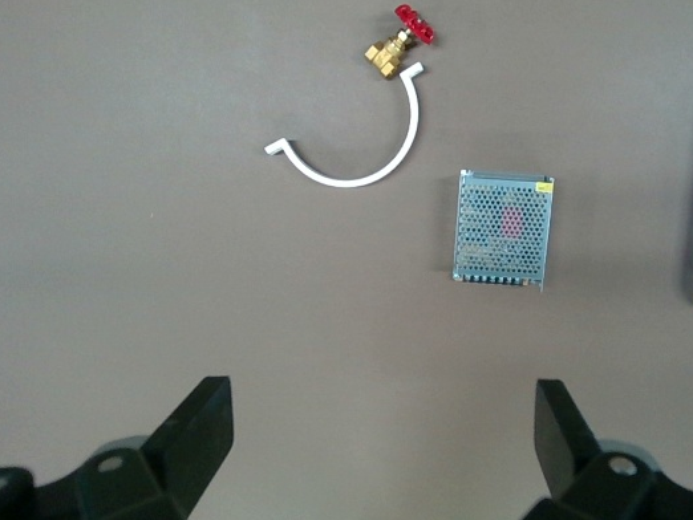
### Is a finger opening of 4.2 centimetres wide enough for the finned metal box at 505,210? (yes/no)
No.

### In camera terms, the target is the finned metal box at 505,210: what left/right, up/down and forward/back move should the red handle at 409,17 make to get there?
Right 10.4 centimetres; down 20.1 centimetres; forward 2.8 centimetres.

